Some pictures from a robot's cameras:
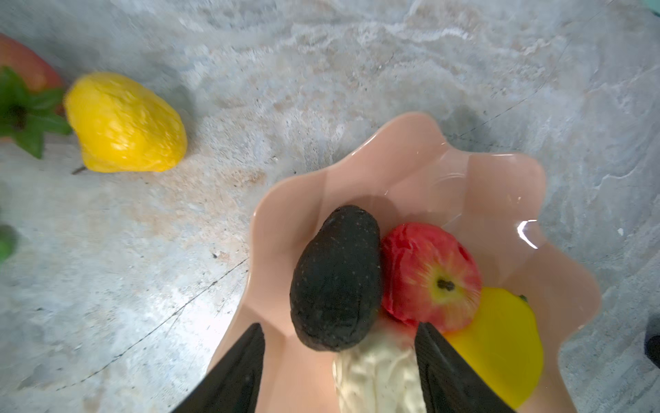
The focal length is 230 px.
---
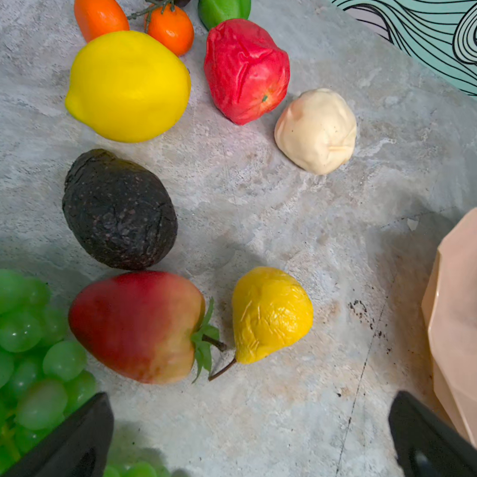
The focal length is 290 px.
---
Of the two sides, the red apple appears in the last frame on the left.
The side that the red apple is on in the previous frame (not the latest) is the right.
